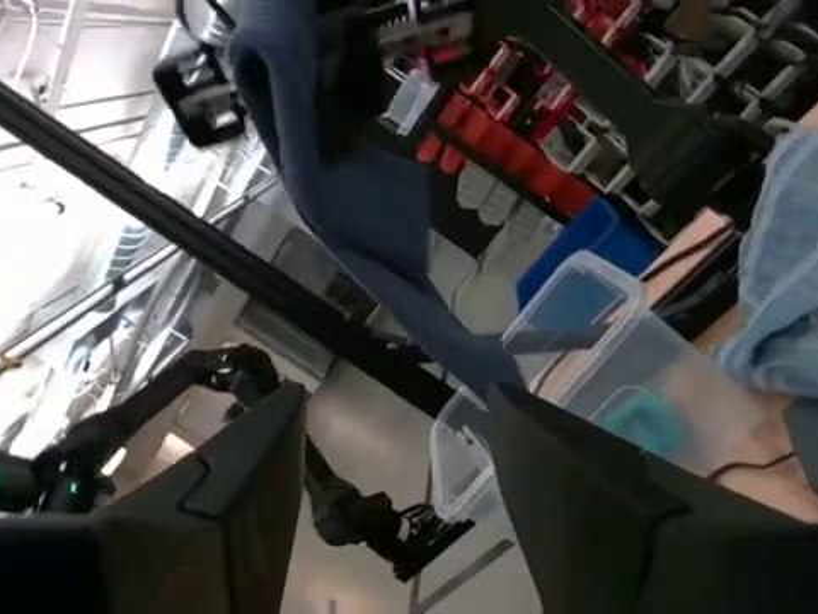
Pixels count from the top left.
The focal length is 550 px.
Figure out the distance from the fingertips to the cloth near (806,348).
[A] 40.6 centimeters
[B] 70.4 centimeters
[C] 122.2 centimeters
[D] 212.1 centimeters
[A]
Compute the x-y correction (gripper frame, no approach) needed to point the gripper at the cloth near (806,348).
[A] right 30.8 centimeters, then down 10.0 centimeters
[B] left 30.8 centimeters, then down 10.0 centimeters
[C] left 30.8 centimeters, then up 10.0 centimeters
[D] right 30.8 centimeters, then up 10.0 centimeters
[A]
